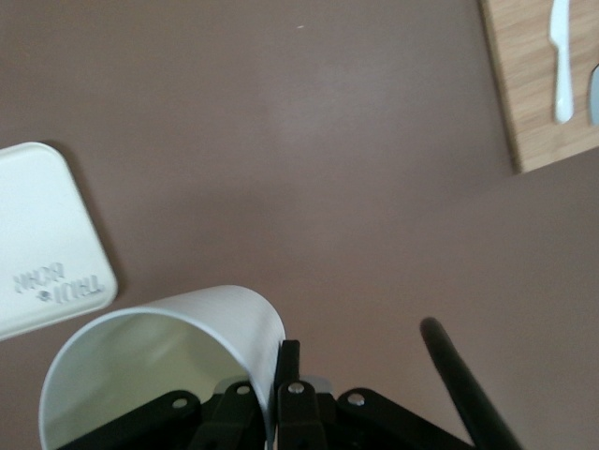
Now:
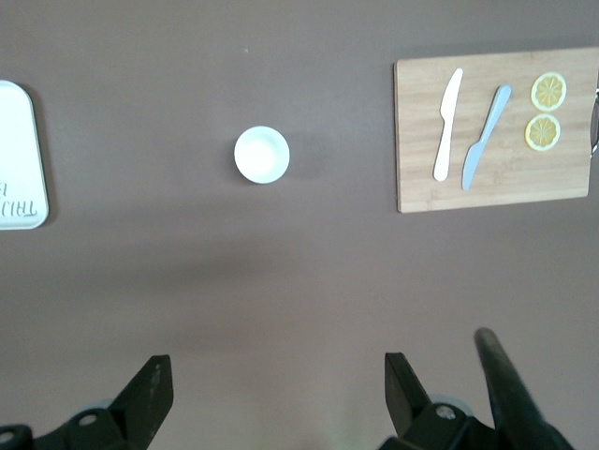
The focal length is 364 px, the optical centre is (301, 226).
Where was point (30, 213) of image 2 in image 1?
[96, 289]
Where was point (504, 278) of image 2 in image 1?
out of view
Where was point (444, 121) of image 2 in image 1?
[556, 48]
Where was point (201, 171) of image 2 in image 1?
[281, 186]
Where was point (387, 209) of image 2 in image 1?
[502, 173]
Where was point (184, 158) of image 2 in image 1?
[258, 177]
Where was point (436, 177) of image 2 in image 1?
[559, 119]
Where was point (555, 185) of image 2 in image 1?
out of view
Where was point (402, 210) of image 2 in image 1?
[525, 170]
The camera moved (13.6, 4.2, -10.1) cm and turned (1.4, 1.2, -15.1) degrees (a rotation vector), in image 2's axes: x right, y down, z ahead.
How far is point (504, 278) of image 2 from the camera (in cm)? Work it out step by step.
In image 1: out of view, so can't triangulate
Estimated depth ≈ 64.7 cm
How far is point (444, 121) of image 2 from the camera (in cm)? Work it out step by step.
In image 1: (556, 48)
Lens distortion: small
Without the rotation = (556, 48) rotated by (-1.4, -1.2, 15.1) degrees = (578, 131)
Parallax in x = 578 - 444 = 134 px
Pixels from centre = 578 - 301 = 277 px
Depth = (focal length × move right - pixels from centre × move ahead) / parallax = (364 × 13.6 - 277 × (-10.1)) / 134 = (4950.4 - (-2797.7)) / 134 = 7748.1 / 134 = 57.8 cm
